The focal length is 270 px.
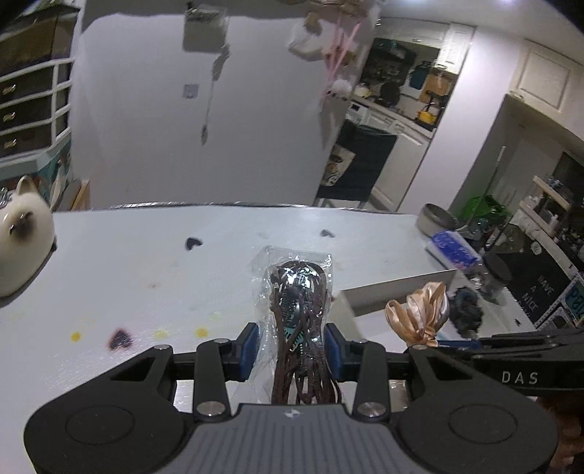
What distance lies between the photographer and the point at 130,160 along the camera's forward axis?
893mm

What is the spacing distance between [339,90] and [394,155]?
1.467 m

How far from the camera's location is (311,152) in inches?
46.58

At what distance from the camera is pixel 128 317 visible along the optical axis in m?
0.291

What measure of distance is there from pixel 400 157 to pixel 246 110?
65.42 inches

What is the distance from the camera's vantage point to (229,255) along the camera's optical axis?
0.423m

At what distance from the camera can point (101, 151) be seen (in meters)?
0.811

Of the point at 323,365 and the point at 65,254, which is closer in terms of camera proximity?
the point at 323,365

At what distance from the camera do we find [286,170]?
3.951 feet

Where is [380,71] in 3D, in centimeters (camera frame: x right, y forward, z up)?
(108.9, 257.4, 238.3)

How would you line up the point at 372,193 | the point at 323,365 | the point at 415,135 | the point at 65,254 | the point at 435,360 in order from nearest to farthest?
the point at 435,360, the point at 323,365, the point at 65,254, the point at 415,135, the point at 372,193

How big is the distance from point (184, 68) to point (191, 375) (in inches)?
41.07

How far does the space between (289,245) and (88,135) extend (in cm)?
94.1

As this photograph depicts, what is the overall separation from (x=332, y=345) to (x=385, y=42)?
319.5 centimetres

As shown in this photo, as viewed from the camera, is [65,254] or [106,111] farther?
[106,111]

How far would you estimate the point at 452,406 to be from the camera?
0.054m

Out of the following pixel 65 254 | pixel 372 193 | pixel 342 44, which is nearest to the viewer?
pixel 65 254

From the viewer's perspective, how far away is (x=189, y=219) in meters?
0.462

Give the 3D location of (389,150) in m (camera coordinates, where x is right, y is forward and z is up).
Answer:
(0.561, 1.380, 0.662)

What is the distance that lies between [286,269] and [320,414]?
0.405ft

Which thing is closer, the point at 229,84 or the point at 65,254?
the point at 65,254

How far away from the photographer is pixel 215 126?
0.942 m

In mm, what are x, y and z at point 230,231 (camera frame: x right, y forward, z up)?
(-105, 467, 60)
